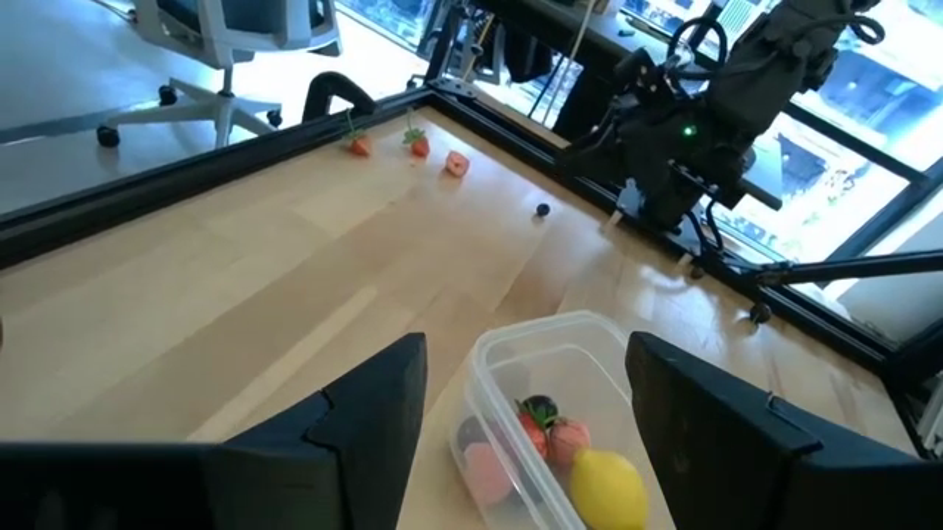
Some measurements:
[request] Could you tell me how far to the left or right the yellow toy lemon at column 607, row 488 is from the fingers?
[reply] Right: 67mm.
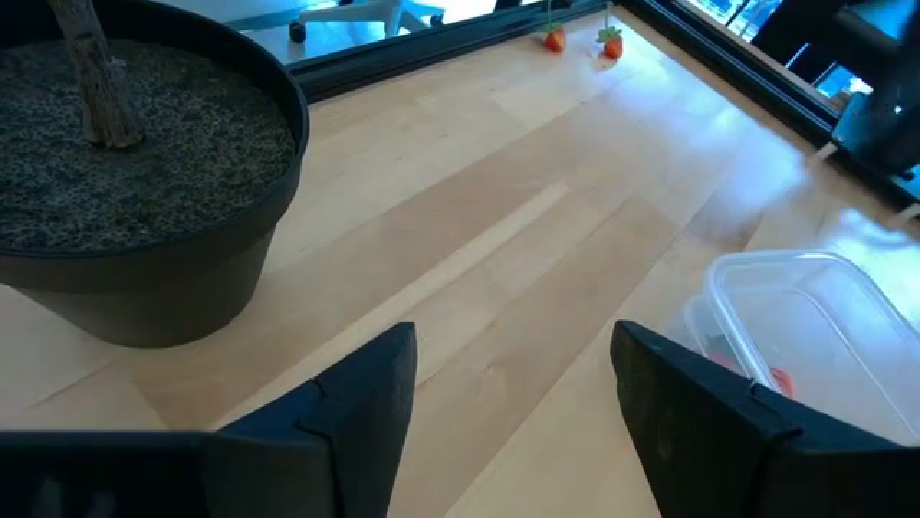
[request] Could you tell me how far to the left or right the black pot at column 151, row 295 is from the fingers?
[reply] Left: 114mm.
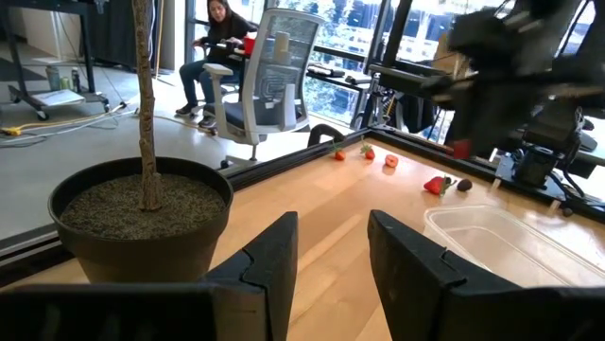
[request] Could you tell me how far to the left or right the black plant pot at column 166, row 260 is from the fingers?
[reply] Left: 104mm.
